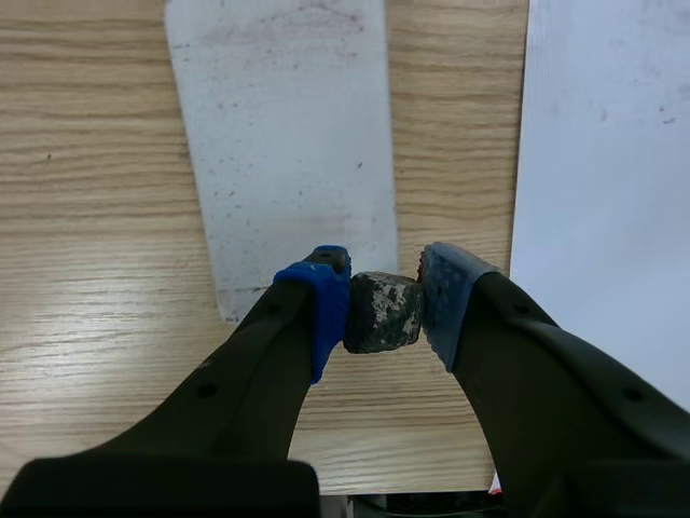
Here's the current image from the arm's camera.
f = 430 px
Which way the white paper @ (602, 231) moves to reach the small dark speckled mineral, left or right in the image: left.
The answer for where the small dark speckled mineral is vertically in the image relative to the white paper @ (602, 231) is down.
